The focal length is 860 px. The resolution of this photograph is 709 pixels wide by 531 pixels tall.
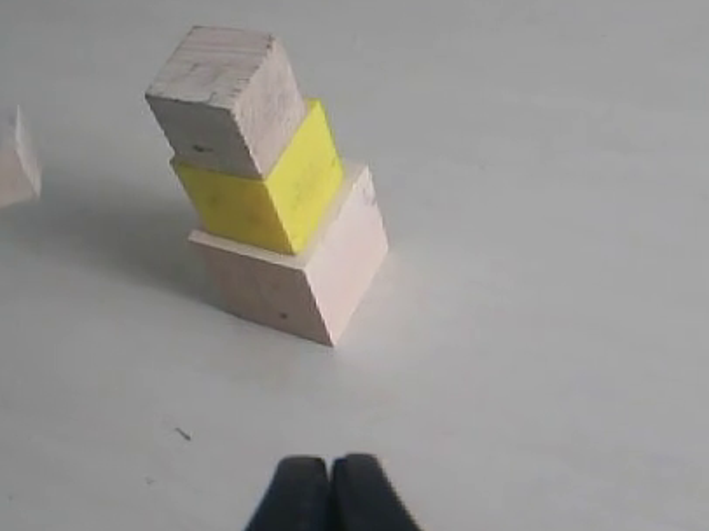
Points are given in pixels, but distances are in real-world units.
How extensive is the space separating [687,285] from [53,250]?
0.43m

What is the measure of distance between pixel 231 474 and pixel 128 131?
12.86 inches

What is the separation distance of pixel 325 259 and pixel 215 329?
111 millimetres

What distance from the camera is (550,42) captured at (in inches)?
25.84

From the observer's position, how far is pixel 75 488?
0.50 m

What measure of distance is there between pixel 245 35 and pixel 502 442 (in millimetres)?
250

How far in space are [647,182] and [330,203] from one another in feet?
0.69

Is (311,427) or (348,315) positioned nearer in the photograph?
(311,427)

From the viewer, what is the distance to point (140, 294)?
58.3cm

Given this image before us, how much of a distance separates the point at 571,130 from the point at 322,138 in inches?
8.60

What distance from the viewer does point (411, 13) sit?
2.340 ft

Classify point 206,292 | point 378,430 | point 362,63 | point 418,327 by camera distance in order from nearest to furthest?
point 378,430 < point 418,327 < point 206,292 < point 362,63

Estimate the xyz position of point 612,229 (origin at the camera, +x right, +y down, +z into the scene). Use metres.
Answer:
(0.158, -0.022, 0.539)

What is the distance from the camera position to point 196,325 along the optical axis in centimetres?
55.6

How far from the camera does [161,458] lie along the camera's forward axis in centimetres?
50.1

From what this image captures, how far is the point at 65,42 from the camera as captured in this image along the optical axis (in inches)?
31.14

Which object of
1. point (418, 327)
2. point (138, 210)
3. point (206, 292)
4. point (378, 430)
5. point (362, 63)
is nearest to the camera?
point (378, 430)

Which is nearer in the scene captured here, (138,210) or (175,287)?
(175,287)

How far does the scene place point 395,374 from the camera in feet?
1.66

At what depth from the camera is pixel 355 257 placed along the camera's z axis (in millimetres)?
517

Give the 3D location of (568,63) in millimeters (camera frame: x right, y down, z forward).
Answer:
(155, -146, 638)

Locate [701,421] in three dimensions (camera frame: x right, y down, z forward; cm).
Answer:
(17.8, 8.1, 45.4)

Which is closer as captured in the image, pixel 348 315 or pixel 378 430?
pixel 378 430
